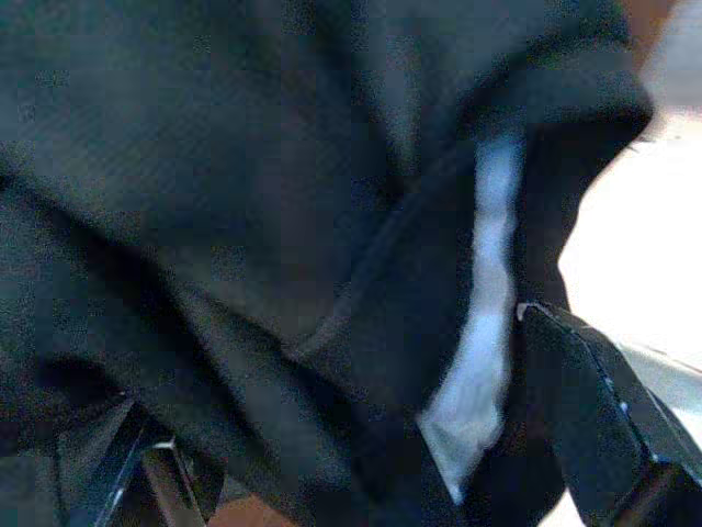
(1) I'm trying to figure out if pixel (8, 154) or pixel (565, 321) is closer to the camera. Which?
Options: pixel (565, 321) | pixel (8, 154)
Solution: pixel (8, 154)
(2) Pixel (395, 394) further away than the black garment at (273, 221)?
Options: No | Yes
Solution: Yes
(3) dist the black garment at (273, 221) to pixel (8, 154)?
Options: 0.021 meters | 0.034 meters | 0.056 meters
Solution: 0.034 meters
